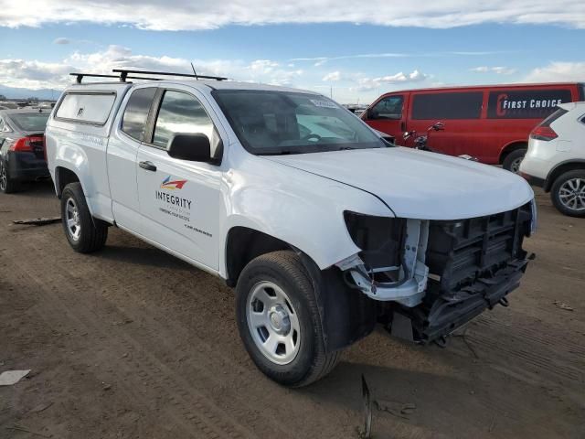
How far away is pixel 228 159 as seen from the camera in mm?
3352

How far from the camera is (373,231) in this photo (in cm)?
264

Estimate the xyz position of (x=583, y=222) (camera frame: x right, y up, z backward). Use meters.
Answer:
(4.54, -0.05, -7.55)

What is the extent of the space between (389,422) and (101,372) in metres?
1.89

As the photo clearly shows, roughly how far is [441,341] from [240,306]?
1.29 m

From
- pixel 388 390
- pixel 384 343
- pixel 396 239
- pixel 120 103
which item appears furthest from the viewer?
pixel 120 103

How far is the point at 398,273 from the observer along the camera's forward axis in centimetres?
265

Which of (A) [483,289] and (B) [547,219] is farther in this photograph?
(B) [547,219]

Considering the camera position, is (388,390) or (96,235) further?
(96,235)

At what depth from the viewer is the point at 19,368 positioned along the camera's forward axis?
10.7 feet

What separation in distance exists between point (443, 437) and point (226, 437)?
1.20m

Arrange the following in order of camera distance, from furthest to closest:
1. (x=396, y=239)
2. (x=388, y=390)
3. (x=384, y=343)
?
(x=384, y=343) → (x=388, y=390) → (x=396, y=239)

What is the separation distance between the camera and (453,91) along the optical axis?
10664mm

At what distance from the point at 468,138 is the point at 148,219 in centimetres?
826

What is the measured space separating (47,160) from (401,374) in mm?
5019

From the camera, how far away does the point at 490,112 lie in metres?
10.3

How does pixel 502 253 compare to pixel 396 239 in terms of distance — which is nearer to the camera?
pixel 396 239

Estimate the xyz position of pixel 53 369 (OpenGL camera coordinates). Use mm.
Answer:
(-1607, -1005, -3258)

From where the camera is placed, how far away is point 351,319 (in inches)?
109

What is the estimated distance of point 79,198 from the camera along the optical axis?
17.2 ft

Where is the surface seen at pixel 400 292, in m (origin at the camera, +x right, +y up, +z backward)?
(0.57, -0.38, -2.53)

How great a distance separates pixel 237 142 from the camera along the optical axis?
134 inches

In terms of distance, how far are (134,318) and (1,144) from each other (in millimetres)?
7359
